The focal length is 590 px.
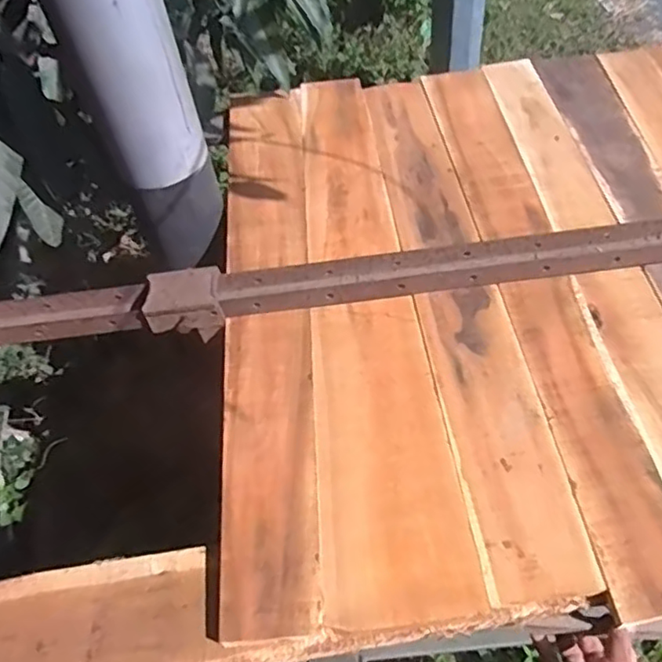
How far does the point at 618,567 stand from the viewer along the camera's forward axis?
0.585 meters

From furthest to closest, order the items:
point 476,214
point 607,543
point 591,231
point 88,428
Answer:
point 88,428
point 476,214
point 591,231
point 607,543

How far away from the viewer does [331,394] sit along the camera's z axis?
753 mm

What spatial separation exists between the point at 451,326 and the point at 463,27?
6.187 ft

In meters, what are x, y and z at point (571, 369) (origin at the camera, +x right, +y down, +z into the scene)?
(0.306, 0.050, 0.733)

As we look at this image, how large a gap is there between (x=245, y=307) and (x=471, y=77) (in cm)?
72.0

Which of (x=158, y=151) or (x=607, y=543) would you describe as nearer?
(x=607, y=543)

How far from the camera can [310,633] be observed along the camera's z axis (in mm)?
589

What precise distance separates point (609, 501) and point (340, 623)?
317 mm

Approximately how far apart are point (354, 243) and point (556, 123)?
0.466 metres

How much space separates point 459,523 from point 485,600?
81 millimetres

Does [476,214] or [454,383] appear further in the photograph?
[476,214]

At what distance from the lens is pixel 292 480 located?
2.242ft

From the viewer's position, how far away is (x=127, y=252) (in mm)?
2329

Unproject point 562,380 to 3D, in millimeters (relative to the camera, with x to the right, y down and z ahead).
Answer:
(292, 63, 725)

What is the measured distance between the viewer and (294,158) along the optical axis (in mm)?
1102

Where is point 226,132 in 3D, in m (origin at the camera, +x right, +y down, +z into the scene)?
(-0.204, -0.393, 1.216)

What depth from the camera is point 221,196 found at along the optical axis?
1028mm

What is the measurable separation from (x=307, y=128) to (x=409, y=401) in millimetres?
655

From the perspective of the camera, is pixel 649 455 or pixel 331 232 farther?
pixel 331 232

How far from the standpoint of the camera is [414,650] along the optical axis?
1101 millimetres

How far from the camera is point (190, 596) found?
641 millimetres

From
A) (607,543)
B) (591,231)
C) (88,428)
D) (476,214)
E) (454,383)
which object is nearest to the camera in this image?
(607,543)
